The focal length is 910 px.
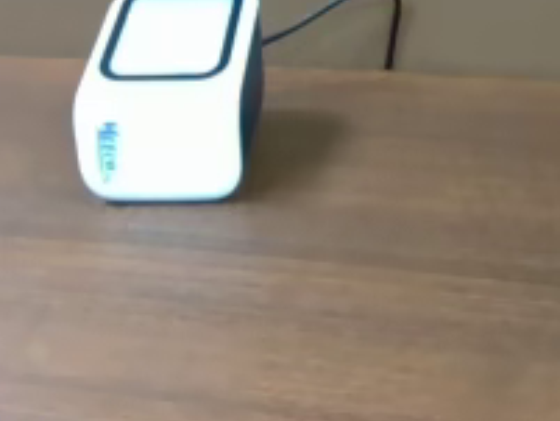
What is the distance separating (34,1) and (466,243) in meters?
0.411

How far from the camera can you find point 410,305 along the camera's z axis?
0.413m

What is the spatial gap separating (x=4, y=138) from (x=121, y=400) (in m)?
0.271

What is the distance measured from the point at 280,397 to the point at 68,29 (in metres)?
0.424

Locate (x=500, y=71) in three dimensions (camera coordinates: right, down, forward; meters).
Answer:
(0.155, -0.097, 0.615)

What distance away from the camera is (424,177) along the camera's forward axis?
0.506 meters

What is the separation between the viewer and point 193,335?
414 mm

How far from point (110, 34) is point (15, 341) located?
0.616 ft

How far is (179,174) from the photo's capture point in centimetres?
50.1

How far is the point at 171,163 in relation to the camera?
0.498 meters

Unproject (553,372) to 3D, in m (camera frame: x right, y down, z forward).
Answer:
(0.112, 0.066, 0.365)

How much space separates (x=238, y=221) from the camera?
0.491 metres

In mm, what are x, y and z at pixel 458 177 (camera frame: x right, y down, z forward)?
(101, -19, 503)

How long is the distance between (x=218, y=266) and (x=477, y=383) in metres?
0.148

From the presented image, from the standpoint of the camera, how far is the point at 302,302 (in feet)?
1.396

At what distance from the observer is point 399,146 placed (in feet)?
1.778

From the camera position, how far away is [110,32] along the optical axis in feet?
1.740

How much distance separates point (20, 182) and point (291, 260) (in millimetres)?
186
